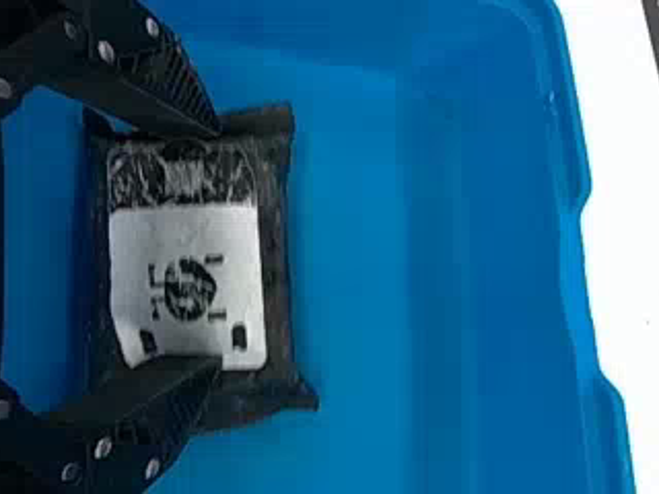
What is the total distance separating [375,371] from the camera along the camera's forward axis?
22.6cm

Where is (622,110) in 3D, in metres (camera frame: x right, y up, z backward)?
(0.225, 0.106, -0.319)

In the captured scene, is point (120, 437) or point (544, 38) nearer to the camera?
point (120, 437)

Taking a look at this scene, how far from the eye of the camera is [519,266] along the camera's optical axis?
208mm

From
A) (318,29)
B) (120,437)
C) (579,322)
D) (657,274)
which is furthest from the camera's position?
(657,274)

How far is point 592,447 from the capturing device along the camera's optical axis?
16.6cm

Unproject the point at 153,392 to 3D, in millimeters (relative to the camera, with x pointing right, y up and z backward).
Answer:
(-51, -43, -138)

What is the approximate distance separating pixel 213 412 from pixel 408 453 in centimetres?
9.9

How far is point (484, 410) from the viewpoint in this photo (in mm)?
216

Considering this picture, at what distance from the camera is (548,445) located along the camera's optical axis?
181 millimetres

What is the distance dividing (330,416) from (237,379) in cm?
5.5

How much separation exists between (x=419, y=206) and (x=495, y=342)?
85 mm

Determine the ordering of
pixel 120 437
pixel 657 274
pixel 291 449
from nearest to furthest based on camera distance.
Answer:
pixel 120 437
pixel 291 449
pixel 657 274

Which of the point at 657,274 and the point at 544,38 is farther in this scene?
the point at 657,274

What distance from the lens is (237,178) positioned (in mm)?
195

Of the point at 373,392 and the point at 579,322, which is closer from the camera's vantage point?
the point at 579,322

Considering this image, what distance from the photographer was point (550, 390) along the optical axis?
0.604 ft

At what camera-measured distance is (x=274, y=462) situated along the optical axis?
0.206m

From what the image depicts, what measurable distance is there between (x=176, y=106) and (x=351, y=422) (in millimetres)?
159

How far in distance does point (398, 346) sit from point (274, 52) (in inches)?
6.95

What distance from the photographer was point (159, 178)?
195mm

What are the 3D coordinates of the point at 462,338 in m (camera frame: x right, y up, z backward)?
(0.071, -0.049, -0.232)

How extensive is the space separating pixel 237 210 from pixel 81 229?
0.251 feet
